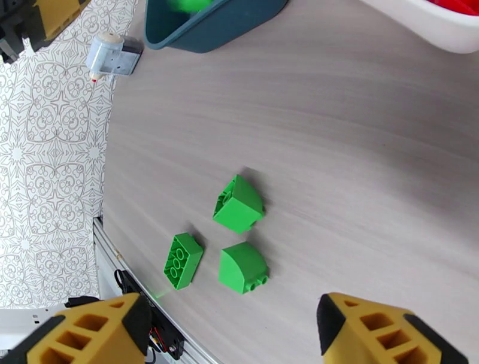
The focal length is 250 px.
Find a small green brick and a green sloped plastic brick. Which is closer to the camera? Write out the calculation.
Small green brick: pixel (238, 209), depth ≈ 19.7 cm
Green sloped plastic brick: pixel (185, 253), depth ≈ 26.1 cm
Compare the depths: 19.7 < 26.1
Closer to the camera: small green brick
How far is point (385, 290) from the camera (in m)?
0.14
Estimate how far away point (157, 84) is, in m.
0.32
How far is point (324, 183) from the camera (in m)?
0.17
